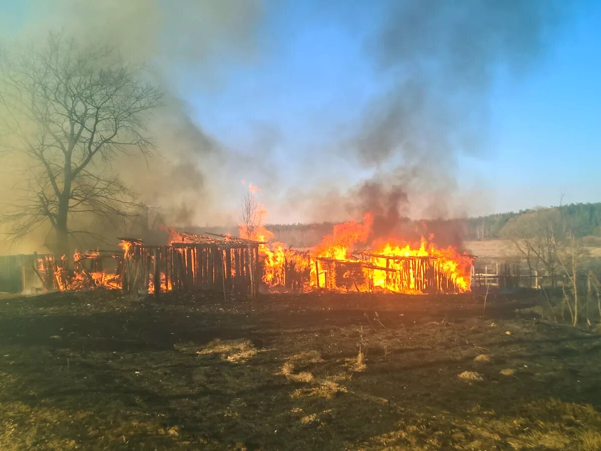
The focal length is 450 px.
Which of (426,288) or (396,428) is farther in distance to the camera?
(426,288)

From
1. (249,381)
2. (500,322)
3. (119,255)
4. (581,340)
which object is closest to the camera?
(249,381)

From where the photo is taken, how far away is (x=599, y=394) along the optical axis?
630 cm

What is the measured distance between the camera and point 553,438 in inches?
193

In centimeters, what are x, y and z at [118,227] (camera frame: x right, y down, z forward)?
(-1099, 15, 2652)

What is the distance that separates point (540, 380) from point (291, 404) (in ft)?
12.6

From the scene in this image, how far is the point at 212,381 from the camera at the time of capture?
21.9ft

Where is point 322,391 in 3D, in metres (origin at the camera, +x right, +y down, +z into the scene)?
(0.29, 2.27, 6.18)

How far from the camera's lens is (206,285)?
15836 mm

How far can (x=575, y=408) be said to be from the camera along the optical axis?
5.70m

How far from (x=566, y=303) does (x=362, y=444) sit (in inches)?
535

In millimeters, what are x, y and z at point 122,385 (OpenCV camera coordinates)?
(-2609, 2344, 6443)

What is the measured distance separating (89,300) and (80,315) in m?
2.52

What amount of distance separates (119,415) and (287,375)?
8.59ft

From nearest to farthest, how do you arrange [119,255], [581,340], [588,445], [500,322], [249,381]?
[588,445]
[249,381]
[581,340]
[500,322]
[119,255]

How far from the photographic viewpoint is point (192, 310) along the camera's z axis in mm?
13406

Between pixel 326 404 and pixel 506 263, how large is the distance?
25151mm

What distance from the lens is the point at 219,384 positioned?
654 cm

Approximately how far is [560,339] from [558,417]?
4.73 meters

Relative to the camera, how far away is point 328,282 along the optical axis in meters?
19.4

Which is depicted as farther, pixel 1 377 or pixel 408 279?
pixel 408 279

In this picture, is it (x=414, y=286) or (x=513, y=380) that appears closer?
(x=513, y=380)

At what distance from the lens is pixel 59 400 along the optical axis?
573cm
